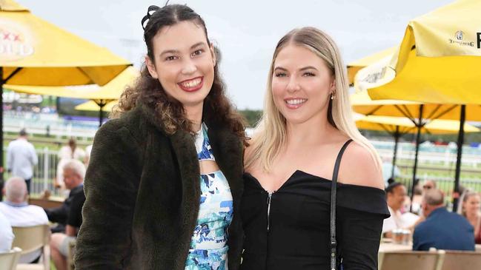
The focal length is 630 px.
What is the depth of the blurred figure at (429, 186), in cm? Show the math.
Opposite edges: (422, 187), (436, 183)
Actual size ≈ 23.4 cm
Size in pixels = √((436 - 422)² + (187 - 183)²) = 15 px
Distance = focal length · actual size / size in pixels = 630 · 23.4 / 15 = 982.8 cm
